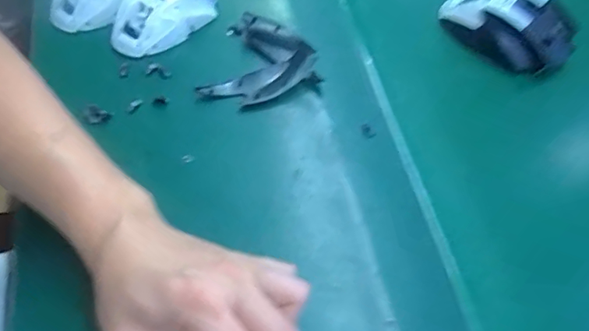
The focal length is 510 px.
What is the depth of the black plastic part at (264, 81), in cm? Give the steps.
Edge pixels: (227, 29), (321, 80)
Actual size ≈ 9.3 cm
Apparent size = √((321 − 227)² + (80 − 29)²) = 107 px
Distance = focal length × actual size ÷ apparent size = 510 × 9.3 ÷ 107 = 44.3 cm
